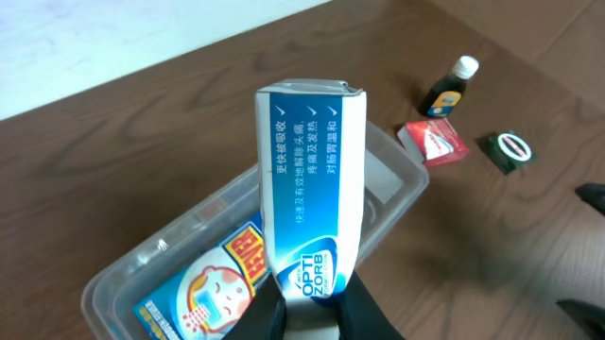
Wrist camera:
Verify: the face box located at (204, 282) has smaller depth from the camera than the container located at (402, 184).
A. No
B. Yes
B
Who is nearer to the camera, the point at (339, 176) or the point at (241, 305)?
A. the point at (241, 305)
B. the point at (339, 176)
B
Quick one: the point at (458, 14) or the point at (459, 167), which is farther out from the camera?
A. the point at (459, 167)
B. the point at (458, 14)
B
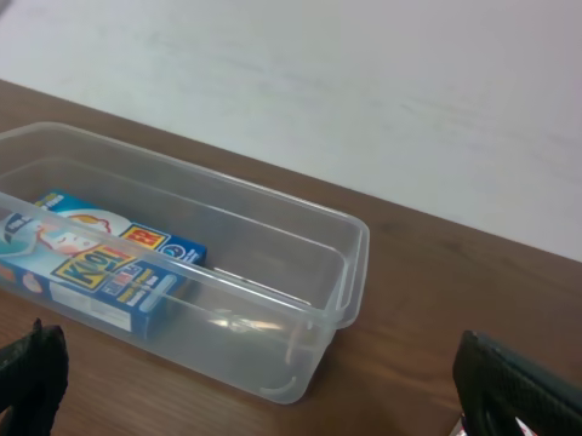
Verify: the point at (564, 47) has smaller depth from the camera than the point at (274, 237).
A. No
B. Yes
A
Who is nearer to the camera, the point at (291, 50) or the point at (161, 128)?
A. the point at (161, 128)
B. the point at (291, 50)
B
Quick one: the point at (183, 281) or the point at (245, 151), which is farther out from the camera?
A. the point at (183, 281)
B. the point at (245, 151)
B
